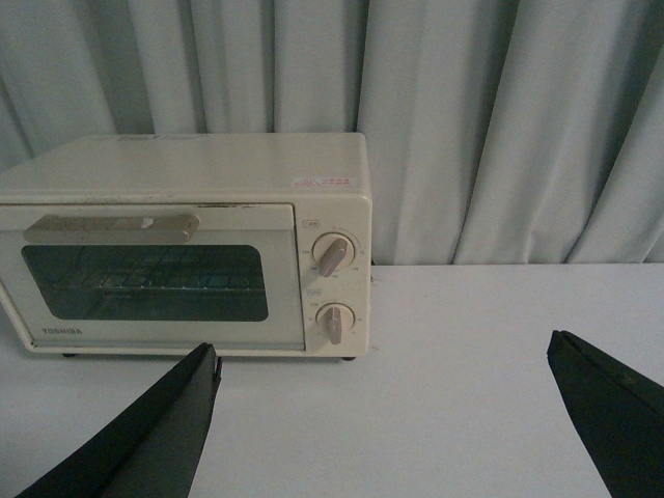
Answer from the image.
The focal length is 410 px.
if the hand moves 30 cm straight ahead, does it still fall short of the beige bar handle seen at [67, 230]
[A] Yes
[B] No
[B]
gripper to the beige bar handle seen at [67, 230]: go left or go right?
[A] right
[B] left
[B]
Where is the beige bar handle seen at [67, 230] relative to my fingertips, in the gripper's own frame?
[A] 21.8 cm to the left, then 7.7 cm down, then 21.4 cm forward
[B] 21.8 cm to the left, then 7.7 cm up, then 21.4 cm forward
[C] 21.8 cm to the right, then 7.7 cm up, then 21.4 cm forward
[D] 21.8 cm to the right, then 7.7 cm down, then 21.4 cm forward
[A]
